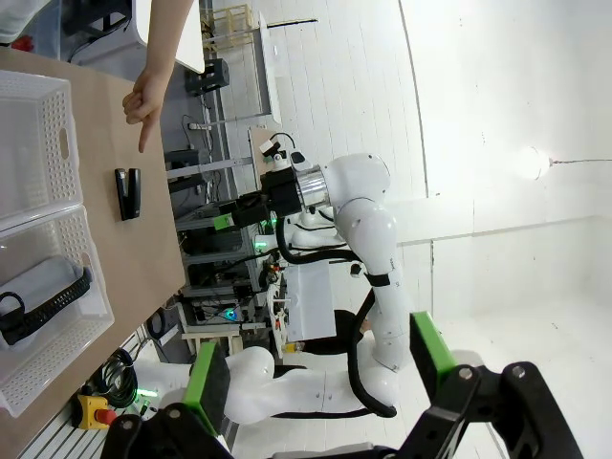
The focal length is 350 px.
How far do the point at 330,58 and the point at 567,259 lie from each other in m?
3.81

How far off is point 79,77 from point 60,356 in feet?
1.75

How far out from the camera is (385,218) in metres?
0.62

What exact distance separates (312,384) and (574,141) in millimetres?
4312

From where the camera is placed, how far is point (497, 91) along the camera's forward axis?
328.4 centimetres

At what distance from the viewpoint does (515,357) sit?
2935 millimetres

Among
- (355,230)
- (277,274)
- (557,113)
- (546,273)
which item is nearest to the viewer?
(355,230)

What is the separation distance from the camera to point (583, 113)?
3.10 m

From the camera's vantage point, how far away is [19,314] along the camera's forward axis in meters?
0.31

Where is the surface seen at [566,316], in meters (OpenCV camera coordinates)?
(3.050, 0.969, 3.214)

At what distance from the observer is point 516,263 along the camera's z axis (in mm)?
3714

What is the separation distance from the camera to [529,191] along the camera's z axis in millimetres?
3499

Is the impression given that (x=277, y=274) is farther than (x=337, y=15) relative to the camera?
No

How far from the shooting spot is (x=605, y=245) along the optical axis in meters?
3.17

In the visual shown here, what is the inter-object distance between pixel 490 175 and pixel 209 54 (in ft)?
11.18

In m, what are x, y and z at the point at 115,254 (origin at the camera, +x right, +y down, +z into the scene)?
(-0.419, 0.043, 0.675)

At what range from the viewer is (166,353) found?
2371 mm

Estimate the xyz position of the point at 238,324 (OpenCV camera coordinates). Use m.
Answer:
(-0.562, 0.728, 2.718)

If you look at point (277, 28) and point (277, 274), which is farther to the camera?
point (277, 28)

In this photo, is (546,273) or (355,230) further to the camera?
(546,273)

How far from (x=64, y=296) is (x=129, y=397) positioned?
19.95 inches

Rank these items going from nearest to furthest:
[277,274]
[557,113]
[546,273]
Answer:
[277,274] < [557,113] < [546,273]

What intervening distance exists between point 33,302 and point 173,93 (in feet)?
9.55
